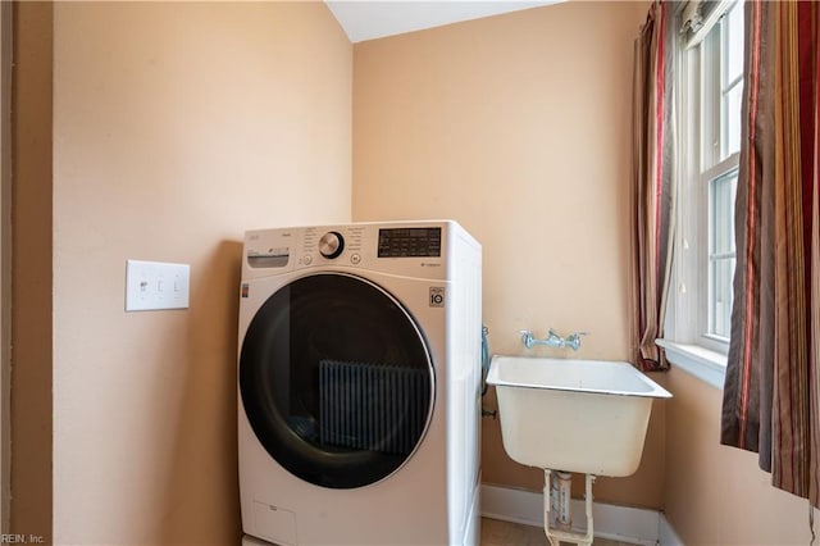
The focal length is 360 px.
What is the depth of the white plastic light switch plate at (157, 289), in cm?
91.1
